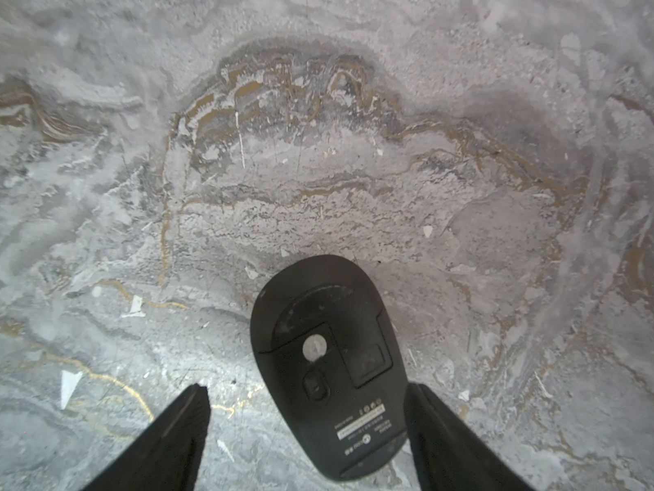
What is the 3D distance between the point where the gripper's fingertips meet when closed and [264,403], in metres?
0.061

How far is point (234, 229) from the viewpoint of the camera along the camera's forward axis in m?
0.138

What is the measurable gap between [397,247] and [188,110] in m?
0.126

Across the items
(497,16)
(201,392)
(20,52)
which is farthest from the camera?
(497,16)

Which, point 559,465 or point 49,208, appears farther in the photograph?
point 559,465

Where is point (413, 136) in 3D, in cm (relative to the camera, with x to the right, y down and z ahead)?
(4.6, -5.4, 14.9)

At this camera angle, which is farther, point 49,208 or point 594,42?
point 594,42

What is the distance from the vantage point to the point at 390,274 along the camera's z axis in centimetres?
15.0

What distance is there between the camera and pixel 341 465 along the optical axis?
0.394 feet

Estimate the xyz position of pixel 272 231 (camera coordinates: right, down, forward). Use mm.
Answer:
(-29, -7, 140)

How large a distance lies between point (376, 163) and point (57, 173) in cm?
16.0

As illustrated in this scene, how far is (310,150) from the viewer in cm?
14.2

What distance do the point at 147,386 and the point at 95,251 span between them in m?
0.068

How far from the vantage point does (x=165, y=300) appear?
13.4 centimetres

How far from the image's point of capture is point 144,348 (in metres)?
0.134

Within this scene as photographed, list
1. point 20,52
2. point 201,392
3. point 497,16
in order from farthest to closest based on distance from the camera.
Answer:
point 497,16
point 20,52
point 201,392

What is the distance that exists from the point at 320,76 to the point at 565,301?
7.00 inches

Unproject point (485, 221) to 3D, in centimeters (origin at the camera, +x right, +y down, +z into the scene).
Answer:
(8.6, -1.3, 15.6)

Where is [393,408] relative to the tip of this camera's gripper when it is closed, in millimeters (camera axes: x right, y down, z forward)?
(34, 17, 28)

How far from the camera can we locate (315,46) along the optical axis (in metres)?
0.141

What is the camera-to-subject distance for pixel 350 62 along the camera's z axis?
14.3 cm

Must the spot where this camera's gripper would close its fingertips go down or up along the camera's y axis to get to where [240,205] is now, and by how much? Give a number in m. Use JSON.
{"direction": "up", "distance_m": 0.069}

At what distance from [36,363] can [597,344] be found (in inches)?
11.82

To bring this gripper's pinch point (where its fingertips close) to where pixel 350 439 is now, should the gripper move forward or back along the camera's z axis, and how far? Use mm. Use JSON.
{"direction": "forward", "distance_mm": 24}

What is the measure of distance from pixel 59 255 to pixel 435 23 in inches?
8.79

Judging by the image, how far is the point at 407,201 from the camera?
0.150m

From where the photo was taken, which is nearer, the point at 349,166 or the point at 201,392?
the point at 201,392
